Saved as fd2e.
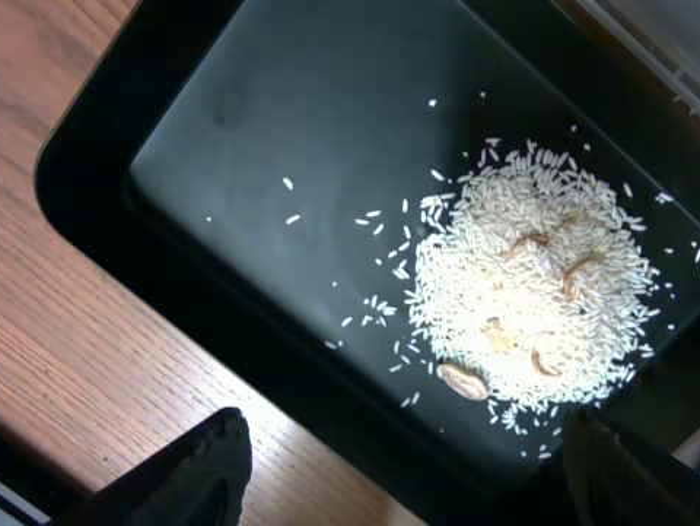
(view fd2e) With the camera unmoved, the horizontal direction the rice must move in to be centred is left.
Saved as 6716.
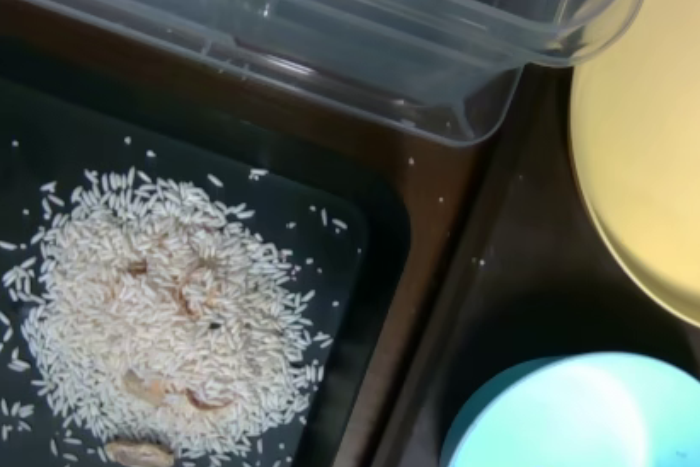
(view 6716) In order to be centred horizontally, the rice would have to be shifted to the right.
